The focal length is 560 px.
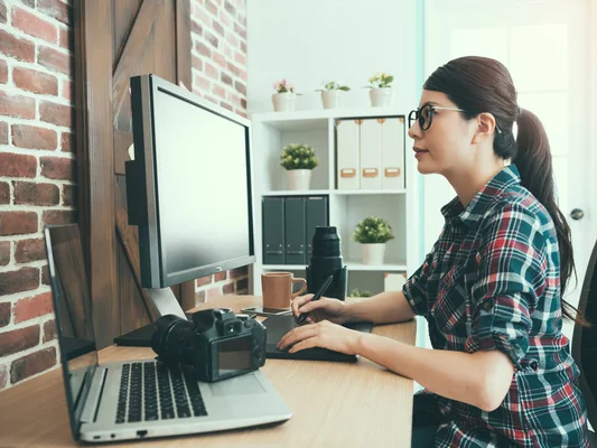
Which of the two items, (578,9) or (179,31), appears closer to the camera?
(179,31)

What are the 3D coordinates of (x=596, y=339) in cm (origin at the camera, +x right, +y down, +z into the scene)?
(63, 25, 119)

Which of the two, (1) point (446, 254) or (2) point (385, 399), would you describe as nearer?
(2) point (385, 399)

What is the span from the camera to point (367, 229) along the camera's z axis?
9.06 ft

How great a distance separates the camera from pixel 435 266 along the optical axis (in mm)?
1319

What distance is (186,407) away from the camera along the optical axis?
2.55ft

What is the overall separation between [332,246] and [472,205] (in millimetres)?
441

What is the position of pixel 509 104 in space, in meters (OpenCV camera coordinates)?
(0.44, -0.25, 1.17)

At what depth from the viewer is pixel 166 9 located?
209cm

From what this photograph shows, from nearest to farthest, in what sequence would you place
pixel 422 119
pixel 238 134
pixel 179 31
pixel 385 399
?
pixel 385 399, pixel 422 119, pixel 238 134, pixel 179 31

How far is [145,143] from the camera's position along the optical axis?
0.99 m

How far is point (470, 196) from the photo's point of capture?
1222 millimetres

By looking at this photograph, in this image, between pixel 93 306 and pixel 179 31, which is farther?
pixel 179 31

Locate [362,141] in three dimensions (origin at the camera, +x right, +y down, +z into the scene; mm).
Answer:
(313, -402, 2750)

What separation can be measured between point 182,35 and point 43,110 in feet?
3.02

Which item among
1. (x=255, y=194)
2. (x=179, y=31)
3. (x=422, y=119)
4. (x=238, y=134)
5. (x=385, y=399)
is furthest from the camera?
(x=255, y=194)

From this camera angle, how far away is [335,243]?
1473mm

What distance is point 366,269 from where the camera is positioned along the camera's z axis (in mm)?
2729

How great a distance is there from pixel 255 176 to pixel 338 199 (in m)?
0.44

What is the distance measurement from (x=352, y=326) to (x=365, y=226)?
1.45 meters

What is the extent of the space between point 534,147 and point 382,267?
1.52m

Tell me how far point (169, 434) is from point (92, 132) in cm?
106

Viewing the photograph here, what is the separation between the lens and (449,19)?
3.18 meters
